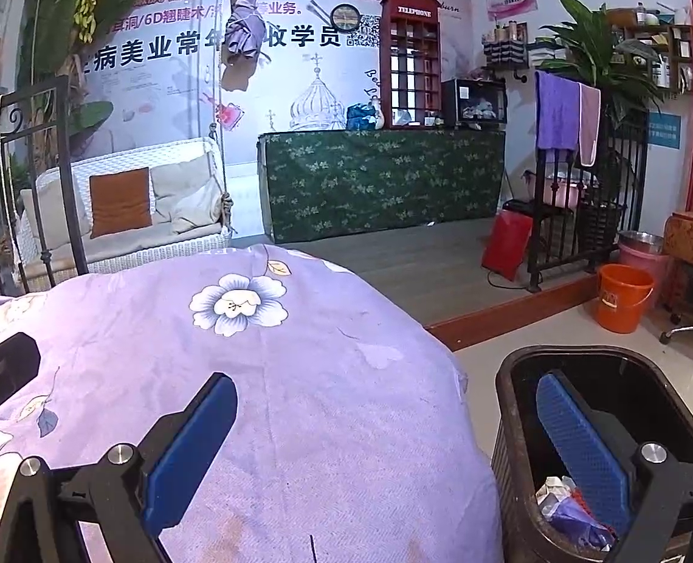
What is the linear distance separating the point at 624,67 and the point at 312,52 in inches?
87.27

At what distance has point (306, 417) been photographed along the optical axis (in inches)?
10.90

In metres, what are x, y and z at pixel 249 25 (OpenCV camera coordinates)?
(-0.688, -1.657, 1.987)

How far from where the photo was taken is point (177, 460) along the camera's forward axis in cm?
7.4

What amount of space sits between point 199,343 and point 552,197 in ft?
5.218

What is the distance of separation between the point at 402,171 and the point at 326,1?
1.561 m

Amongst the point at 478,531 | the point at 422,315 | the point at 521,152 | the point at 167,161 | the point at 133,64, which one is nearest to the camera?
the point at 478,531

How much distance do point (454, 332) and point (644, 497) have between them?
1.459m

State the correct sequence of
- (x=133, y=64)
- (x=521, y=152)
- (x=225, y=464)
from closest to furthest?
(x=225, y=464), (x=133, y=64), (x=521, y=152)

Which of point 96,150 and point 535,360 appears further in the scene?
point 96,150

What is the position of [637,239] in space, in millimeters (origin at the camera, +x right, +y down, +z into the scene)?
(1547, -218, 1556)

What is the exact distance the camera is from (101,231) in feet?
5.577

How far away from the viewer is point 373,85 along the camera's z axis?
2741 millimetres

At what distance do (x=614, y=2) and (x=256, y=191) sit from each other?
2.933m

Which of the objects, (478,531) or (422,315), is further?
(422,315)

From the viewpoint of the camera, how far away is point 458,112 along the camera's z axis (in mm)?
2707

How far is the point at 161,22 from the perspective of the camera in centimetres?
204.4

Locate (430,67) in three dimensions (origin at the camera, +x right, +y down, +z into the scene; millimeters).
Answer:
(668, -1818, 2764)

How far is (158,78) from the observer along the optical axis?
7.250ft

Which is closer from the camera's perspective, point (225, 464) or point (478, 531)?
point (478, 531)

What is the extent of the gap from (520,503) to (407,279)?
1.634 meters

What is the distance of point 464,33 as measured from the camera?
2.781m

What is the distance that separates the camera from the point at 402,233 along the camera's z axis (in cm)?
258.5
